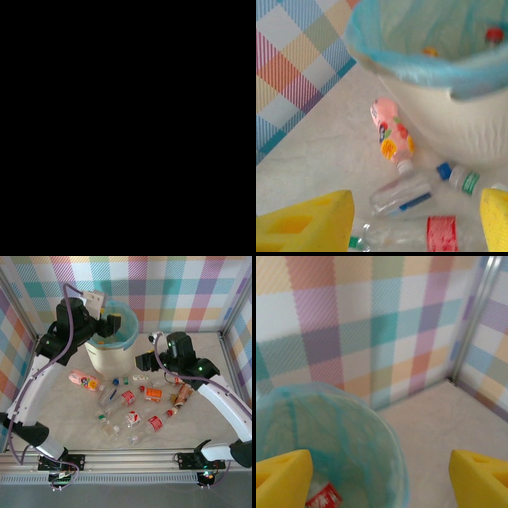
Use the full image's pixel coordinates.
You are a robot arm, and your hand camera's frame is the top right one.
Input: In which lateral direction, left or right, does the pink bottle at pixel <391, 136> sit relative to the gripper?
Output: Left
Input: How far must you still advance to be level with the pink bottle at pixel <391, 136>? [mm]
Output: About 325mm
